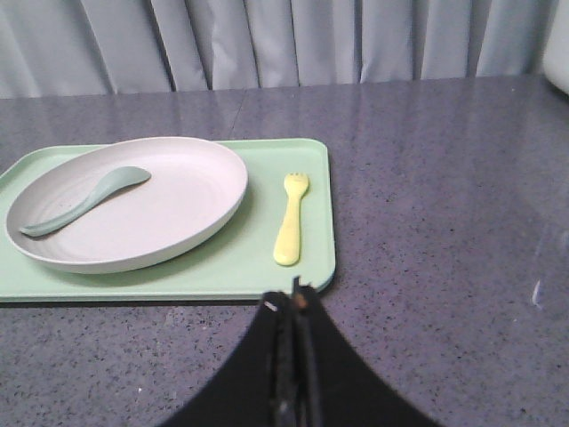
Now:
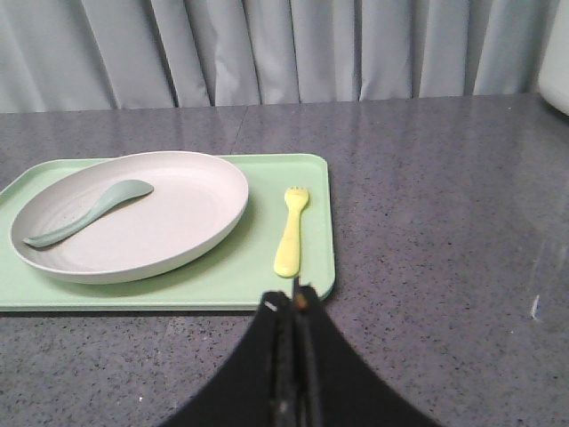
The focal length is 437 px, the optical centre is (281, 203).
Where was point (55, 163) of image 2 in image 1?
[51, 150]
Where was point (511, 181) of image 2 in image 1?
[514, 165]
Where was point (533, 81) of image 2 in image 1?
[537, 61]
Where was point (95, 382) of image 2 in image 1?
[94, 373]
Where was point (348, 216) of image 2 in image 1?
[348, 203]
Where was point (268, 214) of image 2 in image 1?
[267, 201]
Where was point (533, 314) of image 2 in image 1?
[536, 301]
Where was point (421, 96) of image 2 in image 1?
[423, 78]
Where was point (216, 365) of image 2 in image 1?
[216, 355]
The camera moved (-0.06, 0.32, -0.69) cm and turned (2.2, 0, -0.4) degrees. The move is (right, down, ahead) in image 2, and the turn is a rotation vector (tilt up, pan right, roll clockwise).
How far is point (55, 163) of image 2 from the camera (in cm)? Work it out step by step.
In image 1: (51, 150)
Lens distortion: small
Without the rotation = (51, 150) rotated by (-2.2, 0, 0.4) degrees = (52, 165)
Parallax in x = 52 - 55 = -3 px, too small to triangulate
Estimated depth ≈ 57.3 cm
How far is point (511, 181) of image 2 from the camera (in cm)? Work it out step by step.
In image 1: (514, 165)
Lens distortion: small
Without the rotation = (514, 165) rotated by (-2.2, 0, 0.4) degrees = (514, 183)
Parallax in x = 514 - 511 = 3 px, too small to triangulate
Estimated depth ≈ 48.8 cm
